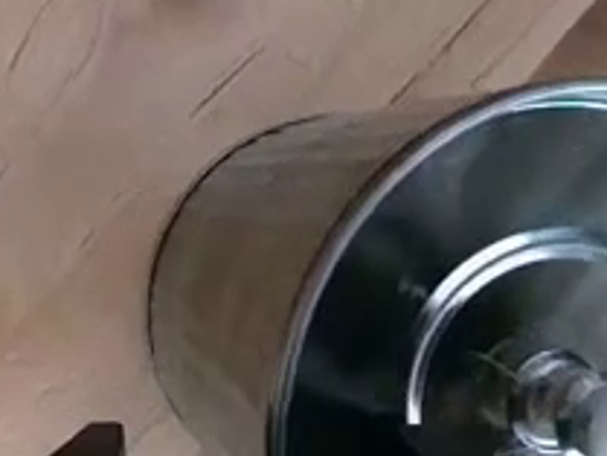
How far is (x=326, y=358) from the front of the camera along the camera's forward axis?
0.348ft

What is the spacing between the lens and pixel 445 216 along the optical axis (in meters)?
0.11

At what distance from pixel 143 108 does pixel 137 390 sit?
0.183 feet

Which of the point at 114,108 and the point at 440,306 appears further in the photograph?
the point at 114,108

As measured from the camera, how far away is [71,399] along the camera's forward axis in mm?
182

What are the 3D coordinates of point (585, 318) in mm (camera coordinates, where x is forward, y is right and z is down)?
(117, 33, 11)

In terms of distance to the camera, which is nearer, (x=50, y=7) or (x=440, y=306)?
(x=440, y=306)

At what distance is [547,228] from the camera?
0.11 m

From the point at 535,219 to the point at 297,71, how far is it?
8.8cm

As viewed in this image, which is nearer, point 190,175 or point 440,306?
point 440,306

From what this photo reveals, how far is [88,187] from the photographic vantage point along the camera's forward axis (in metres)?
0.18

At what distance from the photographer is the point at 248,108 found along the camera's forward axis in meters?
0.19

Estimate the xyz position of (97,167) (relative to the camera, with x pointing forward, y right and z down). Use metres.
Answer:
(0.180, -0.040, -0.012)

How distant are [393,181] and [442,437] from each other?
28mm

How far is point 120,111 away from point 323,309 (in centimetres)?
9.0

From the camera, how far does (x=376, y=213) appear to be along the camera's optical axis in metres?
0.11

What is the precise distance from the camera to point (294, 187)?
12.9 cm

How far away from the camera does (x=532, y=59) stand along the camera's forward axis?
206 mm

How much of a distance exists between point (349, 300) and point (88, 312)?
0.09 m

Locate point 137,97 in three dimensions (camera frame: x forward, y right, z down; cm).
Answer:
(18.2, -3.3, -2.5)

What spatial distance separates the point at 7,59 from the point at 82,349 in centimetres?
5.8
